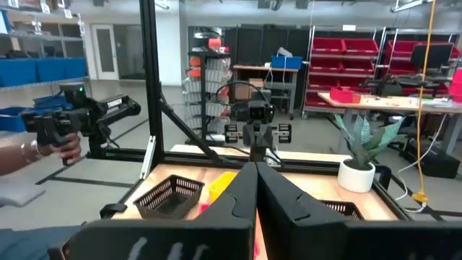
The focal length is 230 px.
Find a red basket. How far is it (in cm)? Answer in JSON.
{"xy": [362, 47], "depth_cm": 397.1}
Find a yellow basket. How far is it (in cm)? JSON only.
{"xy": [221, 181], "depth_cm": 64.3}
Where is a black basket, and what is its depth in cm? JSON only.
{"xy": [167, 202], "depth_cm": 62.8}
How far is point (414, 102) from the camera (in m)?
2.43
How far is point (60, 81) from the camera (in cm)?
319.1
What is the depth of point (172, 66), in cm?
467.6
